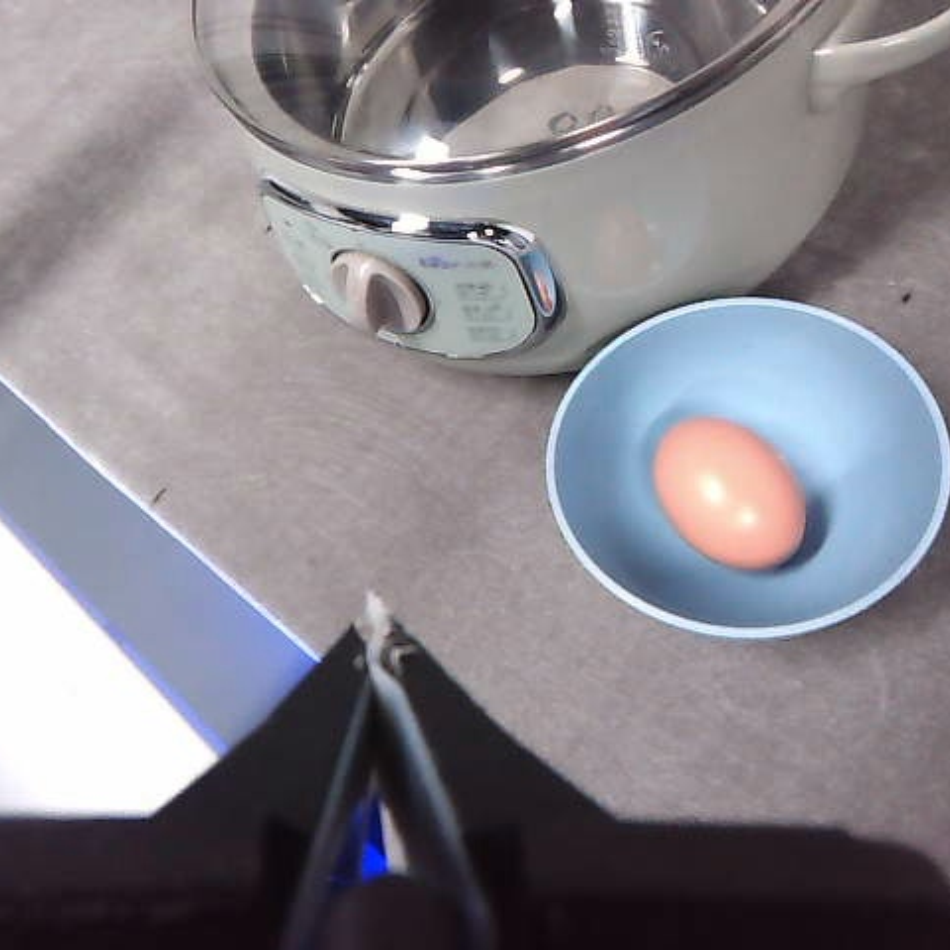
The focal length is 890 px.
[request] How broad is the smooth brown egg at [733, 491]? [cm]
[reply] 5.8cm.
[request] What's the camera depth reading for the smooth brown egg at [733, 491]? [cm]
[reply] 30.4cm.
